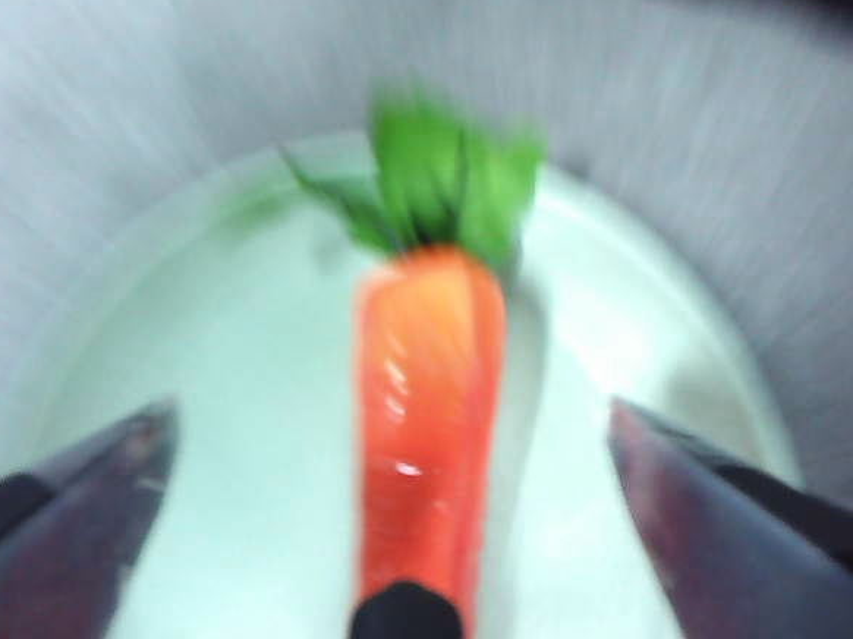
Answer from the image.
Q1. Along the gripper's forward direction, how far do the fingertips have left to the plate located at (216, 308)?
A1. 7.9 cm.

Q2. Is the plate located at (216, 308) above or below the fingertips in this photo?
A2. Above.

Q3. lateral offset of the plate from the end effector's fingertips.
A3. Left: 5.7 cm.

